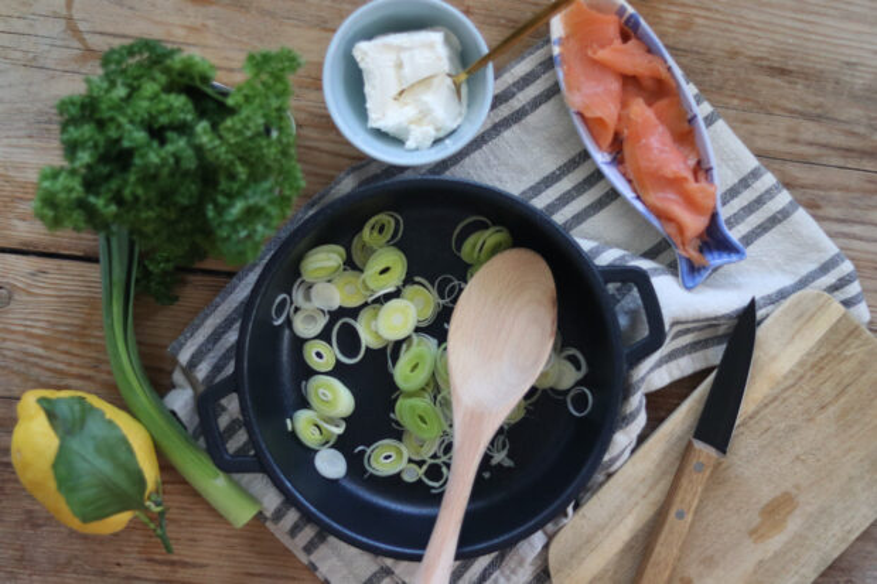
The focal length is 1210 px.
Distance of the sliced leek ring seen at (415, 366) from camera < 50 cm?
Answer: no
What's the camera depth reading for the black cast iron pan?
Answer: about 80.8 cm
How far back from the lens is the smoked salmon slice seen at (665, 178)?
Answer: about 77.6 cm
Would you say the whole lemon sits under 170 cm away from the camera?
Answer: yes
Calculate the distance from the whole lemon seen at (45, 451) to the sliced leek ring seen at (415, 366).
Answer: about 23.3 cm
